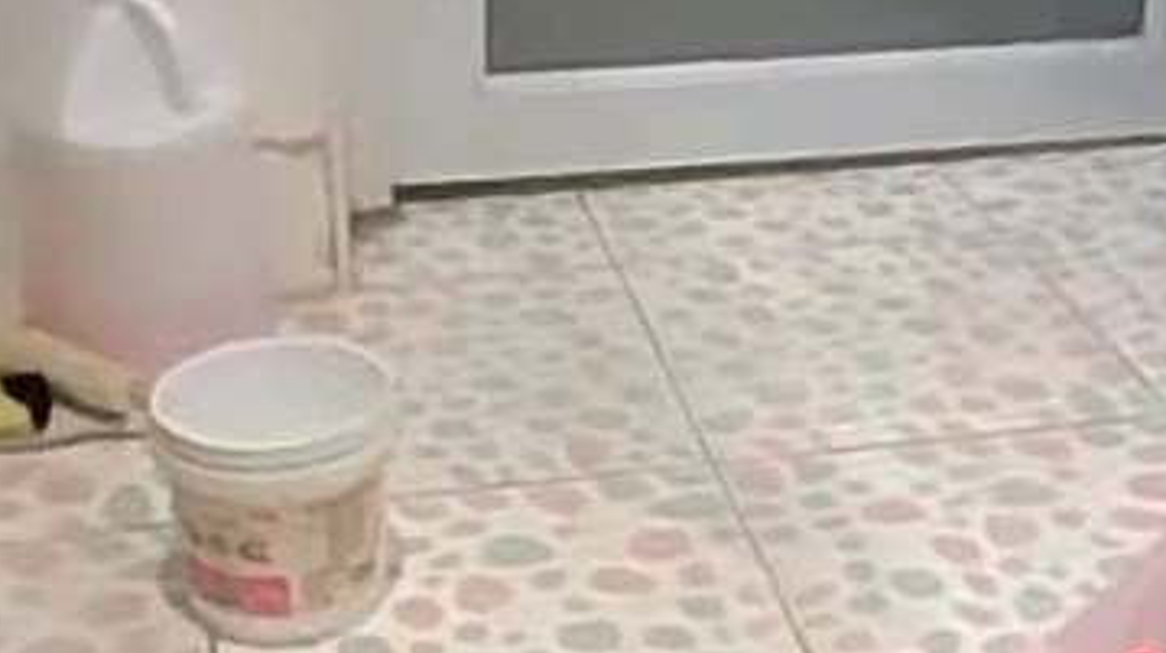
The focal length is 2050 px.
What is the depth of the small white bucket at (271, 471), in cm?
108.4
